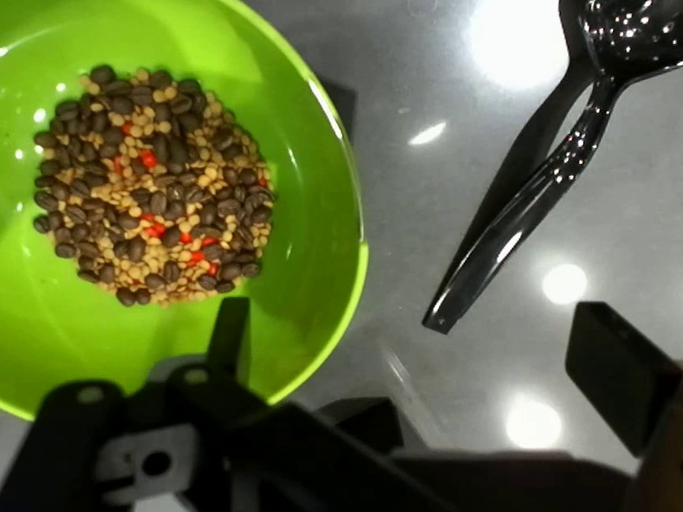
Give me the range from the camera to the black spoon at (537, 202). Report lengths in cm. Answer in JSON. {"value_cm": 28.8}
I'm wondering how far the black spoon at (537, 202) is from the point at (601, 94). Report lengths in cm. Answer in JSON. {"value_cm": 5.4}
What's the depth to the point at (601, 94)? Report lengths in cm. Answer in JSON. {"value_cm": 27.2}
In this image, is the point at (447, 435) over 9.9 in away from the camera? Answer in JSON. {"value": true}
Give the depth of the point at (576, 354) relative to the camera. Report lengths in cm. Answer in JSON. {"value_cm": 16.2}
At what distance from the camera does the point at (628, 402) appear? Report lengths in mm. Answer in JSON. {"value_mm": 138}
